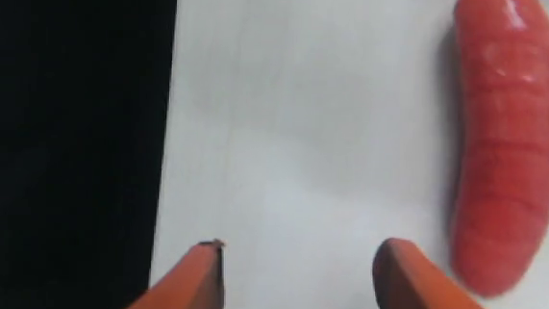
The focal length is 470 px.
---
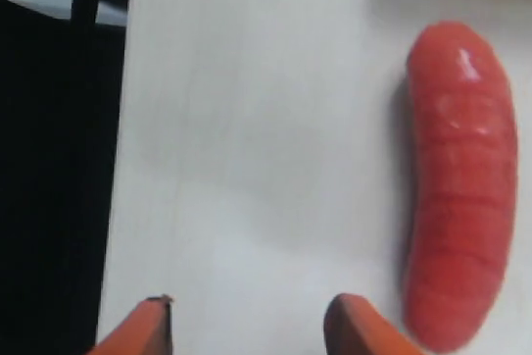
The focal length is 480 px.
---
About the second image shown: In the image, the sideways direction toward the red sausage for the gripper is right.
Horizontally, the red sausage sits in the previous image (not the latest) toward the right.
